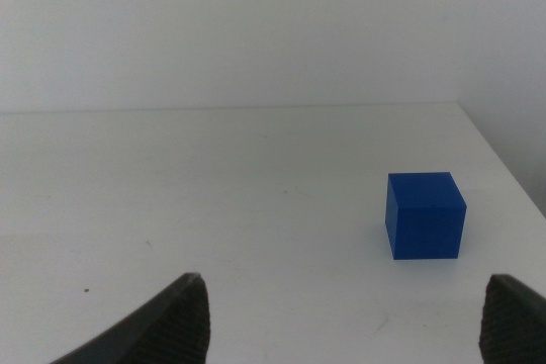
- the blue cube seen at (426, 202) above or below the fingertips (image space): Above.
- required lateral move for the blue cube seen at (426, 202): Right.
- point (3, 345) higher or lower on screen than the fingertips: Lower.
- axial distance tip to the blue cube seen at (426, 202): 0.217 m.
